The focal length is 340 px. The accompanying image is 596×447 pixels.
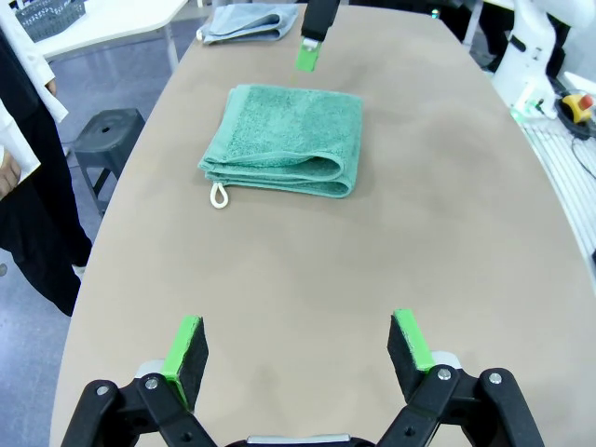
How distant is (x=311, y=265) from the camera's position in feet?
1.05

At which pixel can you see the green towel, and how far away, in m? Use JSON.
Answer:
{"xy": [283, 140], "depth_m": 0.386}

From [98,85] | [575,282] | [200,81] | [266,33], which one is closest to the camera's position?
[575,282]

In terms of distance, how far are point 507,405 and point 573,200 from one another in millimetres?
738

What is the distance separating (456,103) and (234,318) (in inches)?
18.43

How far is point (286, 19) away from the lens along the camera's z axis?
0.59m

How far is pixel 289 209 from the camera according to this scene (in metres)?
0.36

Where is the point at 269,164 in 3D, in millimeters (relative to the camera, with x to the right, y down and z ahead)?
(-30, -72, 366)

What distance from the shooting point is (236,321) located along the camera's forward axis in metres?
0.29

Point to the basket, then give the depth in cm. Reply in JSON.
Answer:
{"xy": [51, 14], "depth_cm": 74.2}

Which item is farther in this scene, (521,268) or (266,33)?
(266,33)

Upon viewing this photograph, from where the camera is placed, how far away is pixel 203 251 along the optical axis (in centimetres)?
32.9

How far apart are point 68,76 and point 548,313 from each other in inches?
133.61

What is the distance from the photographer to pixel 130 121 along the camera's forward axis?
119.0 cm

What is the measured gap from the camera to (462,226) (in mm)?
347

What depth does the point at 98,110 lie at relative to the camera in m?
1.95

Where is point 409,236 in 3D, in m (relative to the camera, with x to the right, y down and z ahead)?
(0.117, 0.007, 0.340)

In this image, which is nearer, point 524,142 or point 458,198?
point 458,198

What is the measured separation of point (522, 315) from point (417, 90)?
1.258 ft
